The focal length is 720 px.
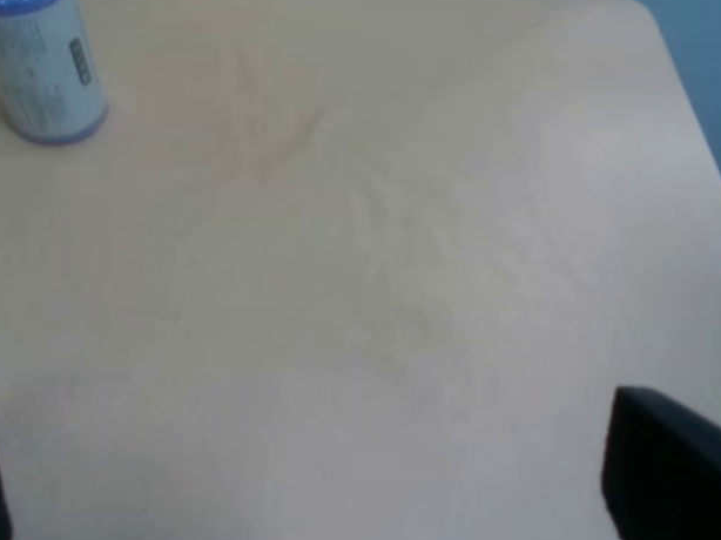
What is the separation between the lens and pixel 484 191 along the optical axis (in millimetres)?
487

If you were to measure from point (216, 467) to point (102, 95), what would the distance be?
27.8 centimetres

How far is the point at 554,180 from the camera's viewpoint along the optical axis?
496mm

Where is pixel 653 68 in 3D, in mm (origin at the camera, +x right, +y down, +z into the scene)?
(228, -157, 568)

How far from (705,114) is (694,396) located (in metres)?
0.503

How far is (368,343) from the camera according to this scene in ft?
1.364

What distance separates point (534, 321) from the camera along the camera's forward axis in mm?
429

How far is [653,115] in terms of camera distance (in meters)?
0.537

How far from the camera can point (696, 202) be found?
0.490 meters

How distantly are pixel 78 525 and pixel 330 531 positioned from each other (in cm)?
12.2

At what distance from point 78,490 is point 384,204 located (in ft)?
0.813

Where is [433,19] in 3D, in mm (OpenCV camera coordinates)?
(60, -203, 593)

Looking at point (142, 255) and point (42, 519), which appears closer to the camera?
point (42, 519)

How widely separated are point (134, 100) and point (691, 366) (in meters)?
0.408

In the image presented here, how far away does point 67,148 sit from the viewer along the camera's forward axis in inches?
19.40

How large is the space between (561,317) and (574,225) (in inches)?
2.90

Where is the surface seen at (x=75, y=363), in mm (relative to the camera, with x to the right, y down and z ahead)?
(-157, 52, 400)

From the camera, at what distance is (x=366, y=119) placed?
1.716ft

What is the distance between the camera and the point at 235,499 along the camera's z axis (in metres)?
0.360

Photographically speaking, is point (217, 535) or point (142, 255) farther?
point (142, 255)

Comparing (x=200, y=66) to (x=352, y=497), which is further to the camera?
(x=200, y=66)
